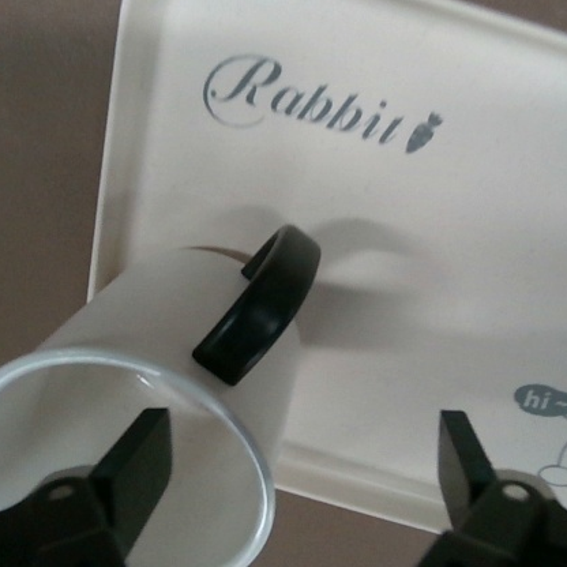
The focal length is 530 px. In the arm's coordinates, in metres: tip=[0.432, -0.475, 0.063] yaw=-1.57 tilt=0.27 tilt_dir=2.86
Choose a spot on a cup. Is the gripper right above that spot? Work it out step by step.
Cup: at (176, 334)
Spot straight below the gripper: (324, 336)
Gap right in the picture ≈ -0.035 m
Gap up in the picture ≈ 0.040 m
Picture right, in the arm's axes = (cos(yaw), sin(yaw)) = (cos(-1.57), sin(-1.57)) = (0.001, -1.000)
Picture up, in the arm's axes = (-sin(yaw), cos(yaw)) = (1.000, 0.001)
Move = gap right * picture right + gap up * picture up = -0.035 * (0.001, -1.000) + 0.040 * (1.000, 0.001) = (0.040, 0.035) m
Target = tip + move = (0.432, -0.475) + (0.040, 0.035) = (0.472, -0.440) m
Distance to move = sqrt(0.040^2 + 0.035^2) = 0.053 m
Lined up (within 0.02 m)? 0.053 >= 0.02, so no
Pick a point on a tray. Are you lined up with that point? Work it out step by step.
Tray: at (533, 202)
Spot straight below the gripper: (324, 336)
Gap right in the picture ≈ 0.081 m
Gap up in the picture ≈ 0.061 m
Picture right, in the arm's axes = (cos(yaw), sin(yaw)) = (cos(-1.57), sin(-1.57)) = (0.001, -1.000)
Picture up, in the arm's axes = (-sin(yaw), cos(yaw)) = (1.000, 0.001)
Move = gap right * picture right + gap up * picture up = 0.081 * (0.001, -1.000) + 0.061 * (1.000, 0.001) = (0.061, -0.081) m
Target = tip + move = (0.432, -0.475) + (0.061, -0.081) = (0.493, -0.556) m
Distance to move = sqrt(0.061^2 + (-0.081)^2) = 0.101 m
Lined up (within 0.02 m)? 0.101 >= 0.02, so no
